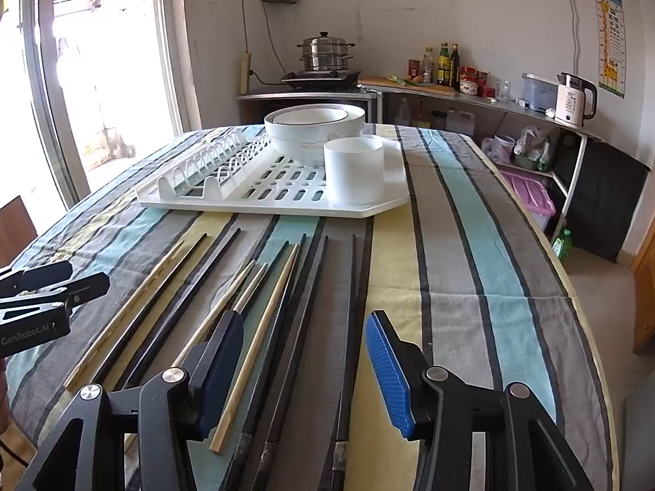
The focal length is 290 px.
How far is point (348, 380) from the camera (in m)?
0.170
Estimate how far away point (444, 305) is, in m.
0.210
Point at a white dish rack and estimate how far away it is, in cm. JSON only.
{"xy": [180, 185], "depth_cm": 39.2}
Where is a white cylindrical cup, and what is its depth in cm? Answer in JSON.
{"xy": [352, 160], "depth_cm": 28.9}
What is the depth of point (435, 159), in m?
0.454
